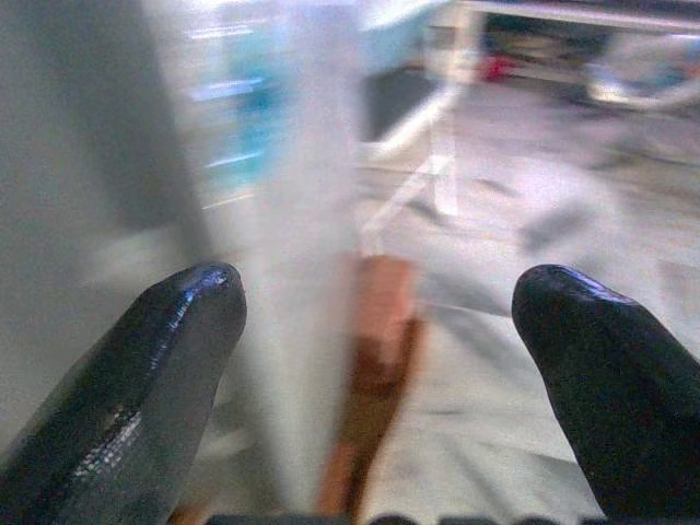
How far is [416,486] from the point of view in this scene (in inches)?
31.17

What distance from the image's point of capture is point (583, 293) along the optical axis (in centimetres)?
7.7

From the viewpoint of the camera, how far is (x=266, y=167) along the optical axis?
235 millimetres

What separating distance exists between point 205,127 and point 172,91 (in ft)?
0.07

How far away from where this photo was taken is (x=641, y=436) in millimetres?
65

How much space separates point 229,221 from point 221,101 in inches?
2.03

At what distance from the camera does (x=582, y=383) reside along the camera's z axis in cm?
7.9

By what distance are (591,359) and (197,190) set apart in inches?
5.97

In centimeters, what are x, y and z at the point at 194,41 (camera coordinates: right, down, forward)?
(-5.7, -8.1, 16.0)

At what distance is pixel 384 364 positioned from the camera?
2.669ft

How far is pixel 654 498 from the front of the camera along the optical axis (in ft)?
0.21

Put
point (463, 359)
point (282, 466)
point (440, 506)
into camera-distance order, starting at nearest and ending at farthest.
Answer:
1. point (282, 466)
2. point (440, 506)
3. point (463, 359)

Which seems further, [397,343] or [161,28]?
[397,343]

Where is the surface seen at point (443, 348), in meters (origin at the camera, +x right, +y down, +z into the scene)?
(0.201, 0.186, 0.980)

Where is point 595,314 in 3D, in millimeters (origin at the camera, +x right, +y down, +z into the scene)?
(40, 8, 74)

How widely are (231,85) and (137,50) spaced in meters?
0.05

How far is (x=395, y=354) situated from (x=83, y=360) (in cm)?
81.6

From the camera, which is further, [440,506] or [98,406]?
[440,506]

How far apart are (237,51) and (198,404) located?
0.532 ft

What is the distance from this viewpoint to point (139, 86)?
149 mm

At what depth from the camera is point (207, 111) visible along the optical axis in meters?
0.17

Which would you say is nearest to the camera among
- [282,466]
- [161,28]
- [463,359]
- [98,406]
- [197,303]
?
[98,406]

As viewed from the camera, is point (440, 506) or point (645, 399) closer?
point (645, 399)
